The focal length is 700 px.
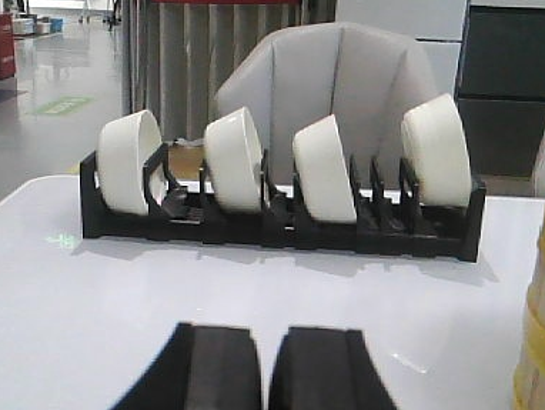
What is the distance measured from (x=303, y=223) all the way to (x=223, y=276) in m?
0.111

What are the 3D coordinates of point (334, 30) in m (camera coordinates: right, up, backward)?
(0.137, 0.383, -1.553)

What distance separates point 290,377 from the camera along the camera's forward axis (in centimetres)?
9.8

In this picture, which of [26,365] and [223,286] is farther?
[223,286]

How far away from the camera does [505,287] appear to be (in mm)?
649

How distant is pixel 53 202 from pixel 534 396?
58.1 cm

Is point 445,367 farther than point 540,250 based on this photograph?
Yes

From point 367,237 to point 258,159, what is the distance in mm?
155

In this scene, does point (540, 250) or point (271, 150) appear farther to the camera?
point (271, 150)

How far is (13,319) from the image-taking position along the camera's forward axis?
21.49 inches

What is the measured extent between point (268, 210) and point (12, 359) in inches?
11.80

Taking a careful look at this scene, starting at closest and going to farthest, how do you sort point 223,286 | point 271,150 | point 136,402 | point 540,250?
point 136,402
point 540,250
point 223,286
point 271,150

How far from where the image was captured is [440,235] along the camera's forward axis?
0.707 meters

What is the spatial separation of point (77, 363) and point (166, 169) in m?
0.337

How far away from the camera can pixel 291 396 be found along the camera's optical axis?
0.094 metres

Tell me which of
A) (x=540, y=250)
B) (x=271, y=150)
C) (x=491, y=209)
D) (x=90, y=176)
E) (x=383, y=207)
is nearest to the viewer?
(x=540, y=250)

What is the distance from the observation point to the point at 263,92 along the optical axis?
1511 mm

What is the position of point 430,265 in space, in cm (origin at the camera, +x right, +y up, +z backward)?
(15.6, -5.9, -69.2)

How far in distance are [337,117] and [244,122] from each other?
0.838 m

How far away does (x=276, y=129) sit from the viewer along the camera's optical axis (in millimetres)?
1543

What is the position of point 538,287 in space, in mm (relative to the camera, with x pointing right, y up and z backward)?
(158, -49, -418)

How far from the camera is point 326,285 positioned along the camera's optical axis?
2.084ft

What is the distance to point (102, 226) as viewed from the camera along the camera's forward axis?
0.713 meters
